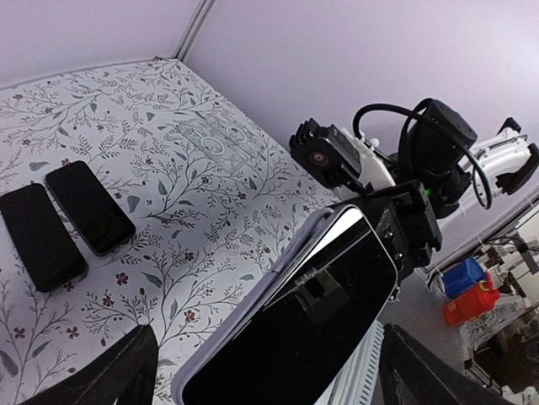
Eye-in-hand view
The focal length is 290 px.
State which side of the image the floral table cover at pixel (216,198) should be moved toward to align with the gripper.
Right.
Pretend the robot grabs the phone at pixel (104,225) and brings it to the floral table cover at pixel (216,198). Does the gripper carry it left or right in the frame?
Right.
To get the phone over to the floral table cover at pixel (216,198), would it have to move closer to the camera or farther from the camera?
Farther.
